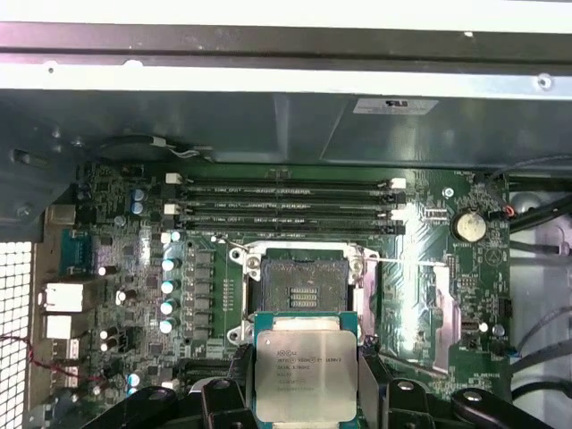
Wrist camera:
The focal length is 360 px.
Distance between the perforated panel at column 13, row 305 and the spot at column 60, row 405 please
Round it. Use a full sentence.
The actual distance between the perforated panel at column 13, row 305 and the spot at column 60, row 405 is close to 8 cm.
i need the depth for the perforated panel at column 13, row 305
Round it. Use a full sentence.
The distance from the camera to the perforated panel at column 13, row 305 is 20 cm.
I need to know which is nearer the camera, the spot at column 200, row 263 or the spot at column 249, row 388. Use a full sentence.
Of the spot at column 200, row 263 and the spot at column 249, row 388, the one in front from the camera's view is the spot at column 249, row 388.
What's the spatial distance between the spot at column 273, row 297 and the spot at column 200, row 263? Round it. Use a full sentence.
The straight-line distance between the spot at column 273, row 297 and the spot at column 200, row 263 is 6 cm.
